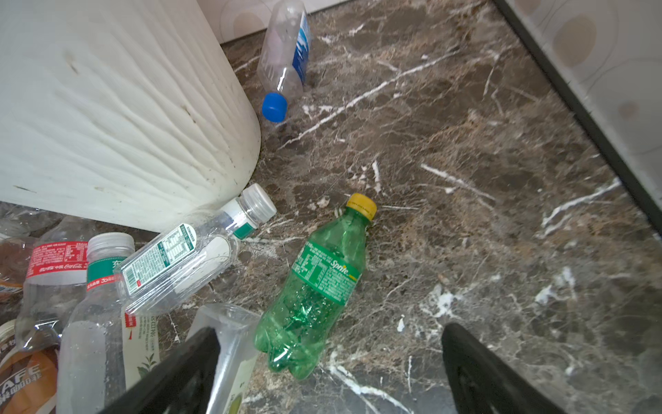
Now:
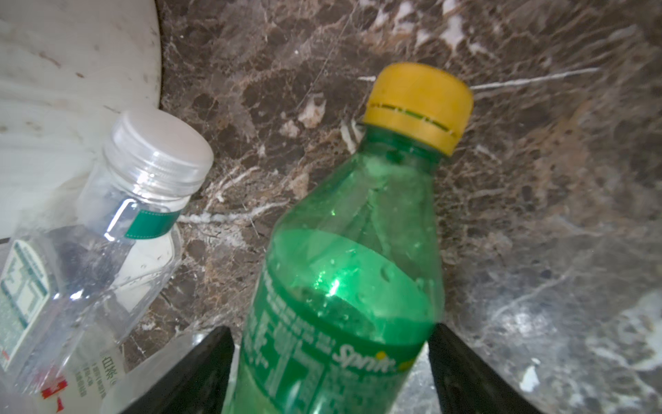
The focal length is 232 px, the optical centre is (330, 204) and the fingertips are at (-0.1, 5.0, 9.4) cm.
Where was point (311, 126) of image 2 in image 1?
[322, 207]
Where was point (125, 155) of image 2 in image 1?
[251, 199]
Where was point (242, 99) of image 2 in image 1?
[292, 190]
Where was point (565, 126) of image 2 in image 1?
[410, 224]
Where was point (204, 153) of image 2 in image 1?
[275, 207]
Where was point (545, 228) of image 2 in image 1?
[405, 258]
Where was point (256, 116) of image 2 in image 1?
[297, 198]
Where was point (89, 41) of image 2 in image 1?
[241, 155]
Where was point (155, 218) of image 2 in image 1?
[248, 228]
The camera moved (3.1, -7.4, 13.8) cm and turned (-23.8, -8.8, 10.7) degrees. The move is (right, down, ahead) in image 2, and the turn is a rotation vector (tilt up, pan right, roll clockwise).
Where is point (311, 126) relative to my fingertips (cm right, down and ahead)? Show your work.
Match in image 1: (322, 207)
Lens distortion: small
Corrected for the turn = (322, 207) rotated by (23.8, 8.8, -10.7) degrees = (350, 103)
Shift in x = 350 − 311 = 39 px
Pixels from centre = 350 − 330 = 20 px
Depth = (focal length × move right − pixels from centre × move ahead) ÷ shift = (232 × 3.1 − 20 × 13.8) ÷ 39 = (719.2 − 276) ÷ 39 = 443.2 ÷ 39 = 11.4 cm
Right of the camera ≈ -1.0 cm
Down from the camera ≈ -3.6 cm
From the fingertips = (right, down, depth) − fingertips = (-1.0, -3.6, 11.4) − (-0.1, 5.0, 9.4) = (-0.9, -8.6, 2.0) cm
If I closed now, would that point be between the fingertips? no
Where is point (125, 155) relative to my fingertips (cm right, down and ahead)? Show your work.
Match in image 1: (251, 199)
Lens distortion: small
Corrected for the turn = (251, 199) rotated by (23.8, 8.8, -10.7) degrees = (275, 111)
Shift in x = 275 − 125 = 150 px
Pixels from centre = 275 − 330 = -55 px
Depth = (focal length × move right − pixels from centre × move ahead) ÷ shift = (232 × 3.1 − (-55) × 13.8) ÷ 150 = (719.2 − (-759)) ÷ 150 = 1478.2 ÷ 150 = 9.9 cm
Right of the camera = (x − centre x) × depth ÷ focal length = (125 − 330) × 9.9 ÷ 232 = -8.7 cm
Down from the camera = (y − centre y) × depth ÷ focal length = (155 − 204) × 9.9 ÷ 232 = -2.1 cm
From the fingertips = (right, down, depth) − fingertips = (-8.7, -2.1, 9.9) − (-0.1, 5.0, 9.4) = (-8.6, -7.1, 0.5) cm
If I closed now, would that point be between the fingertips? no
